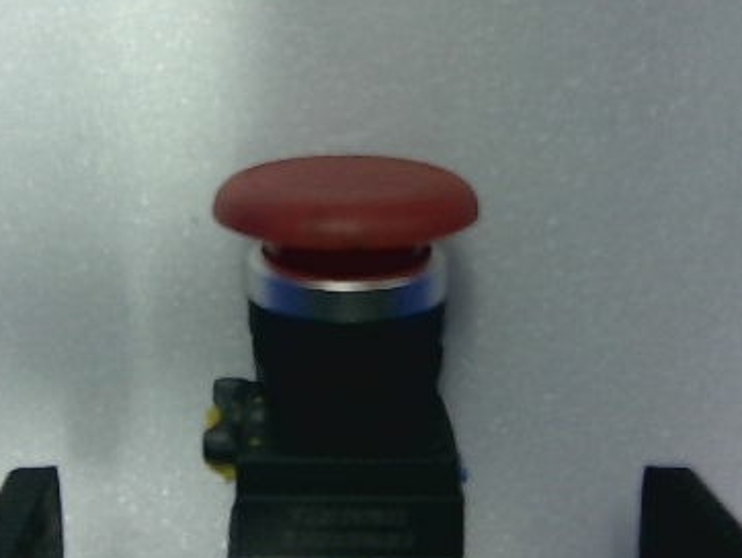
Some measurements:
The gripper's vertical error to the red button seen at column 328, row 214, expressed in its own frame, is 5 cm up.
